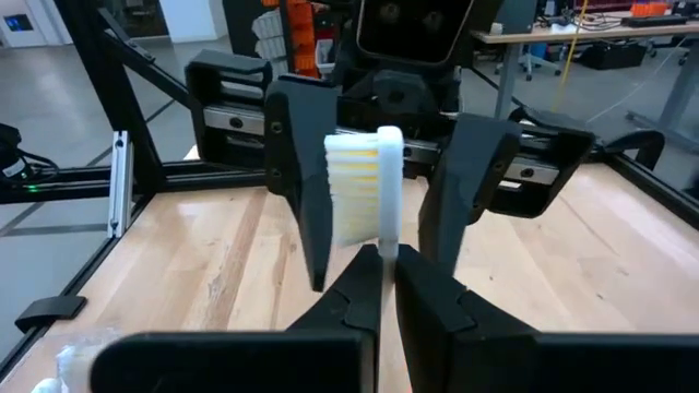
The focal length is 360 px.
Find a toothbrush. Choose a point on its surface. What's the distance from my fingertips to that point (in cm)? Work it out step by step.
Where the fingertips would meet: pixel (385, 258), depth ≈ 10.9 cm
Toothbrush: pixel (363, 154), depth ≈ 8.1 cm
Forward = object depth - fingertip depth = 8.1 - 10.9 = -2.8 cm
Right of the fingertips ≈ -0.8 cm
Down from the fingertips ≈ -2.9 cm
Distance = √(forward² + right² + down²) = √((-2.8)² + (-0.8)² + (-2.9)²) = 4.1 cm
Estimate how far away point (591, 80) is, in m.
3.398
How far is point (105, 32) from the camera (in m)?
0.433
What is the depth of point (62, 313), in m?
0.359
